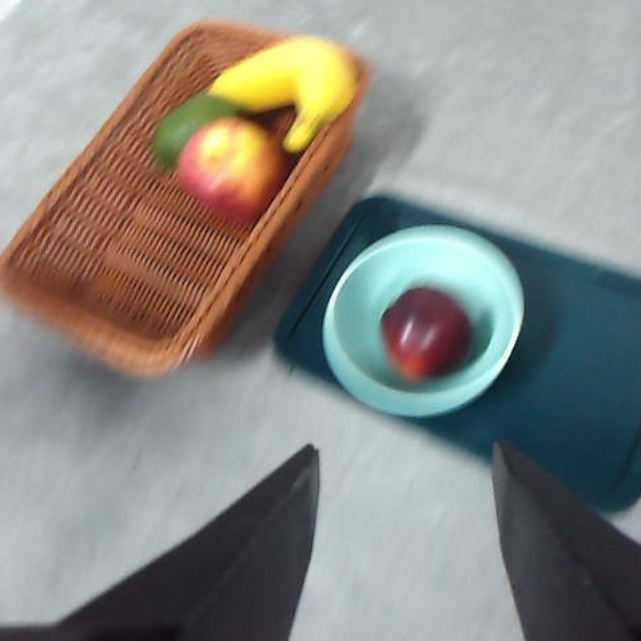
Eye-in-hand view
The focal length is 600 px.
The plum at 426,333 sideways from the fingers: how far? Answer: Right: 14 millimetres.
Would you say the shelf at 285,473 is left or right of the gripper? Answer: I'd need a view that shows the shelf, and this one doesn't.
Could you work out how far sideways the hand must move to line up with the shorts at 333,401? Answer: I can't find the shorts in this picture.
